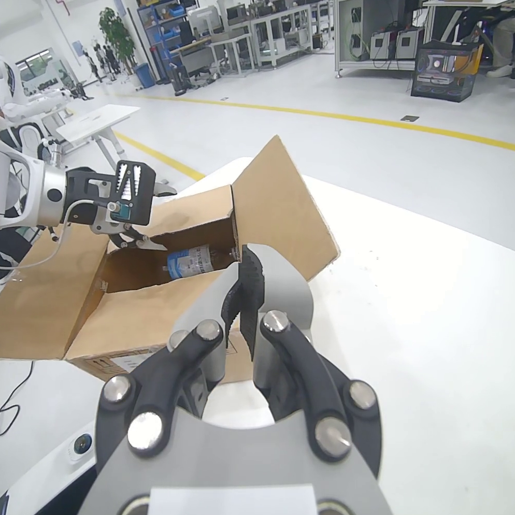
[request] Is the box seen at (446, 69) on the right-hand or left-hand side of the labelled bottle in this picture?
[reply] right
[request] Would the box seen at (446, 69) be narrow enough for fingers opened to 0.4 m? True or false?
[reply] false
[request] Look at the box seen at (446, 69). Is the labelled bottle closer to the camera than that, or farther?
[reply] closer
